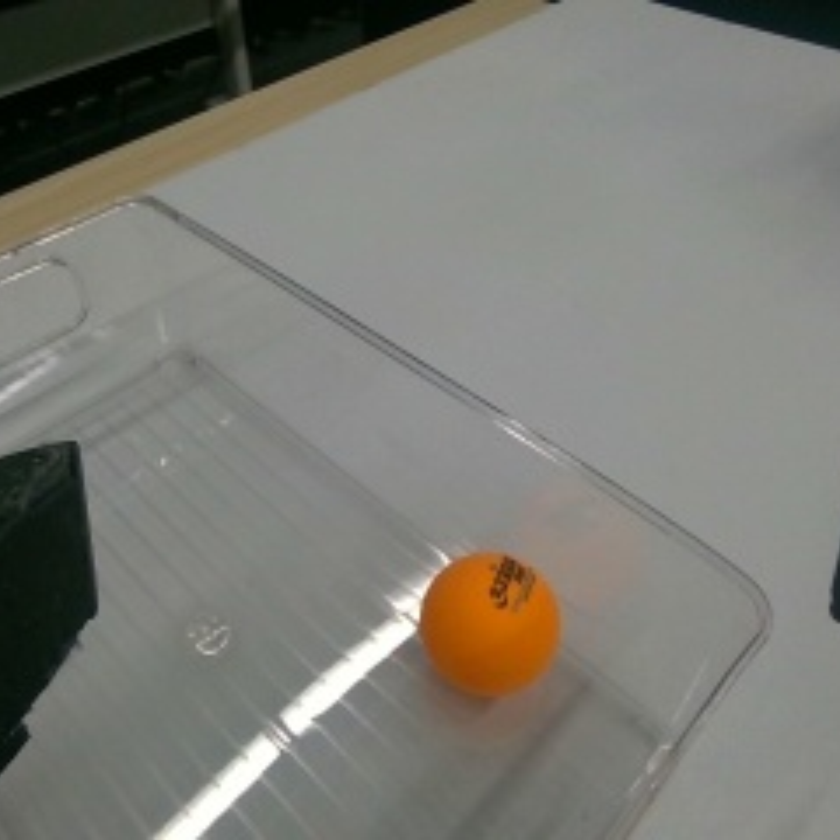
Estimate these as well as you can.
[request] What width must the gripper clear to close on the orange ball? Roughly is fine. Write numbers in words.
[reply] Thirty-eight millimetres.
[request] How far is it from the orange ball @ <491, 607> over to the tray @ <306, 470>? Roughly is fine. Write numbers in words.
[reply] One hundred fourteen millimetres.
